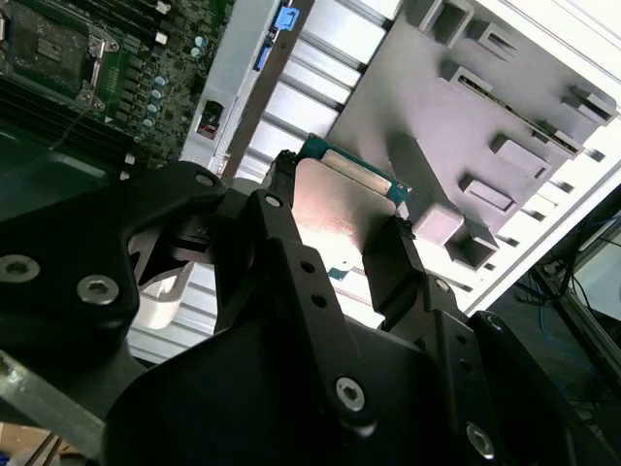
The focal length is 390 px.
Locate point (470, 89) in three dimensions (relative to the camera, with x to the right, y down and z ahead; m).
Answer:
(0.135, -0.118, 0.320)

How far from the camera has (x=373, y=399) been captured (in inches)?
2.50

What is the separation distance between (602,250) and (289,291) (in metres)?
1.56

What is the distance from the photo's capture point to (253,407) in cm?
6.1

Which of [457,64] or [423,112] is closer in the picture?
[457,64]

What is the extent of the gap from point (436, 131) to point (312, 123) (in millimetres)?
117

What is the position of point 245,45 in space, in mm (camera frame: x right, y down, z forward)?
(-29, -86, 177)

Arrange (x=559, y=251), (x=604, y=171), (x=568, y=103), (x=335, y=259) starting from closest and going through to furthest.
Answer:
(x=335, y=259) < (x=568, y=103) < (x=604, y=171) < (x=559, y=251)

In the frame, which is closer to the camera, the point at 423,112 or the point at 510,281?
the point at 423,112

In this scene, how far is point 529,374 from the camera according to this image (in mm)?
93

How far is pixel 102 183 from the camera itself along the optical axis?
0.37 meters

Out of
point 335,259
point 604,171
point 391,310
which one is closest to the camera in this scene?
point 391,310

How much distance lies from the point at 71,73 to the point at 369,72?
0.844ft

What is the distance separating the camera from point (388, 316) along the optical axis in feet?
0.42

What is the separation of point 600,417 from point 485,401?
2457mm

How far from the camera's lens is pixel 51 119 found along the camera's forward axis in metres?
0.35

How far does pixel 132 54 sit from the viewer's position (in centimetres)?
31.8

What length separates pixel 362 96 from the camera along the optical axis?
0.35m

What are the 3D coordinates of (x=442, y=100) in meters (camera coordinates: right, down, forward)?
(0.122, -0.119, 0.348)

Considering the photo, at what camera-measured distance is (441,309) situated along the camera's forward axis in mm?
106

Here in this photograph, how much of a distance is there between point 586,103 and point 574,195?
11.6 centimetres

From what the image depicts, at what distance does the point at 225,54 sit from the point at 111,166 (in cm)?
24.9
